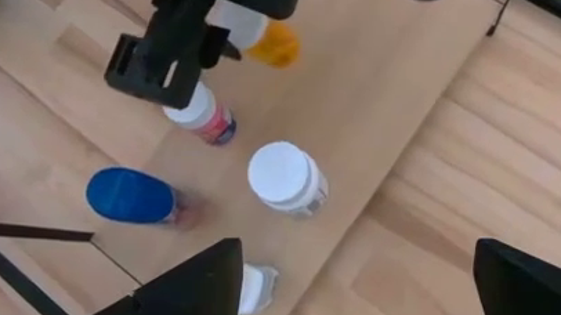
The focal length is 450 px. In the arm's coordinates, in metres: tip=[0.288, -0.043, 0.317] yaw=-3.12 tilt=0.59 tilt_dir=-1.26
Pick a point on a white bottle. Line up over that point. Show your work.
White bottle: pixel (286, 177)
Spot straight below the gripper: (398, 269)
Offset right in the image ≈ -0.071 m
Offset up in the image ≈ 0.062 m
Image right, in the arm's axes = (cos(yaw), sin(yaw)) = (cos(-3.12), sin(-3.12)) = (-1.000, -0.022)
Image up, in the arm's axes = (-sin(yaw), cos(yaw)) = (0.022, -1.000)
Move = offset right * image right + offset up * image up = -0.071 * (-1.000, -0.022) + 0.062 * (0.022, -1.000) = (0.072, -0.060) m
Goal = tip + move = (0.288, -0.043) + (0.072, -0.060) = (0.360, -0.103) m
Length of the move = sqrt(0.072^2 + (-0.060)^2) = 0.094 m
Lined up already (within 0.02 m)? 0.094 >= 0.02, so no
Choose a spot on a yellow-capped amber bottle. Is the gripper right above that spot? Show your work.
Yellow-capped amber bottle: pixel (264, 39)
Spot straight below the gripper: (398, 269)
Offset right in the image ≈ -0.098 m
Offset up in the image ≈ 0.183 m
Image right, in the arm's axes = (cos(yaw), sin(yaw)) = (cos(-3.12), sin(-3.12)) = (-1.000, -0.022)
Image up, in the arm's axes = (-sin(yaw), cos(yaw)) = (0.022, -1.000)
Move = offset right * image right + offset up * image up = -0.098 * (-1.000, -0.022) + 0.183 * (0.022, -1.000) = (0.102, -0.181) m
Goal = tip + move = (0.288, -0.043) + (0.102, -0.181) = (0.390, -0.224) m
Length of the move = sqrt(0.102^2 + (-0.181)^2) = 0.208 m
Lined up (within 0.02 m)? 0.208 >= 0.02, so no
